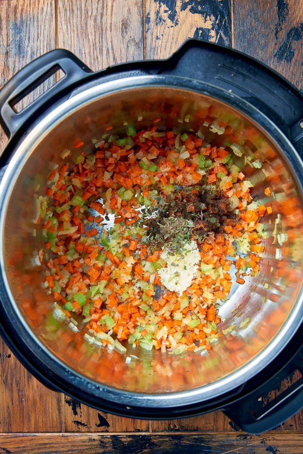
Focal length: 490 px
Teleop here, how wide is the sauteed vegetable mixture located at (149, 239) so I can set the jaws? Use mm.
About 210 millimeters, judging by the image.
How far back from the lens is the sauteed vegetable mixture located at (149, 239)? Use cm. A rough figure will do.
43 centimeters or so.
